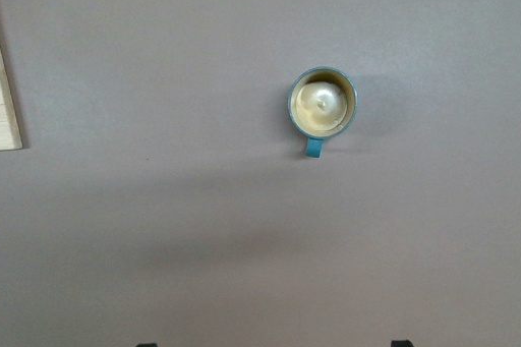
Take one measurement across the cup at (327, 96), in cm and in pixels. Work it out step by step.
Physical size ≈ 9.2 cm
Edges: (297, 129), (347, 76)
Size in the image = √((347 - 297)² + (129 - 76)²) = 73 px
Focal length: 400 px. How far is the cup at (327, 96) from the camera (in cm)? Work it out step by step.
Depth = focal length · physical size / size in the image = 400 · 9.2 / 73 = 50.4 cm
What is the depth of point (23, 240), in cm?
61.7
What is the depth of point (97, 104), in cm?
56.5
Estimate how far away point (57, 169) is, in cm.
58.9
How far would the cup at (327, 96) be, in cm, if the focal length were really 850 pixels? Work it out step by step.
Depth = focal length · physical size / size in the image = 850 · 9.2 / 73 = 107.1 cm
